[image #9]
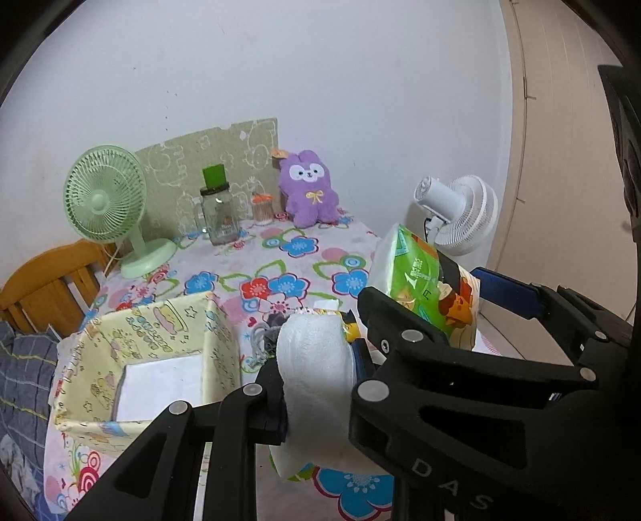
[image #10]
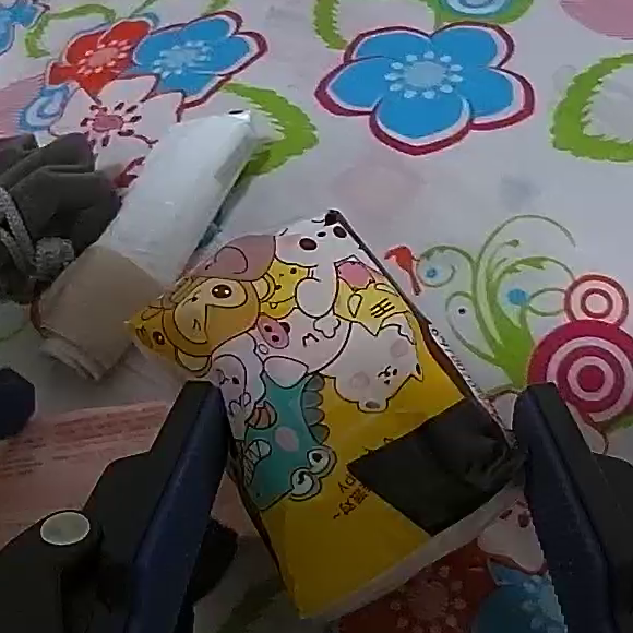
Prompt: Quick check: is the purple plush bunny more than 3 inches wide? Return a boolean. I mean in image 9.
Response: True

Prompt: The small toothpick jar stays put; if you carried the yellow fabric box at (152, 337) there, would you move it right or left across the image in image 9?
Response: Right

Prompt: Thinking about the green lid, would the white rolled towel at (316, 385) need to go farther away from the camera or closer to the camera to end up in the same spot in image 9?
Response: Farther

